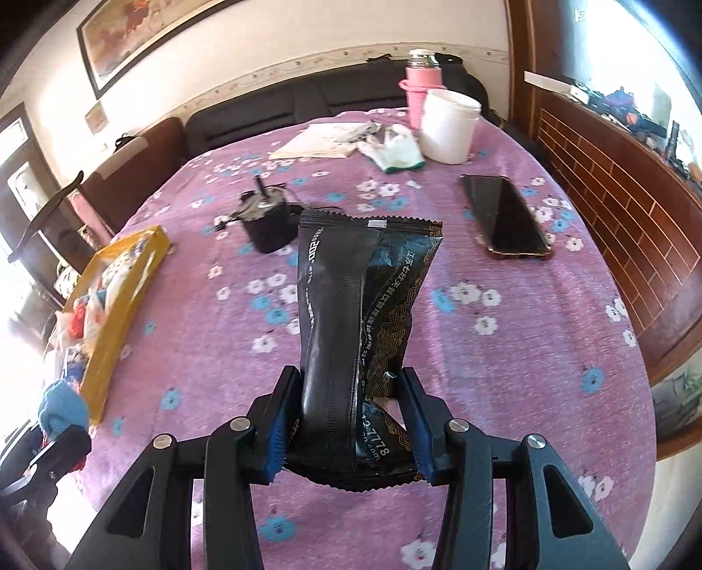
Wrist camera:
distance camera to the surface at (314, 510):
14 centimetres
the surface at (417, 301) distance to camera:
22 centimetres
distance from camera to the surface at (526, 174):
29 centimetres
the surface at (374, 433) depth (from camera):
9 centimetres
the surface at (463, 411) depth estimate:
16 centimetres
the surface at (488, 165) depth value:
33 centimetres
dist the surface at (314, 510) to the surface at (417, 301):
18 centimetres
